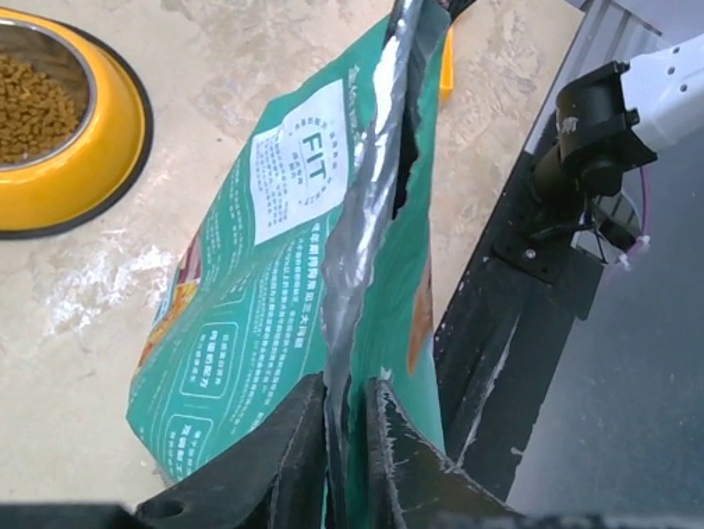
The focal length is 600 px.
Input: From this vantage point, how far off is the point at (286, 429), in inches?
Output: 4.1 in.
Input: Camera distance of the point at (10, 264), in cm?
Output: 47.6 cm.
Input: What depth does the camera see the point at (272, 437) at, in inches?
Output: 4.0 in.
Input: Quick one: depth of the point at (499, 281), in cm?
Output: 55.7 cm.
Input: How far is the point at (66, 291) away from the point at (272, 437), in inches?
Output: 17.0 in.
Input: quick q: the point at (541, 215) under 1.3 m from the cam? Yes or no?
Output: Yes.
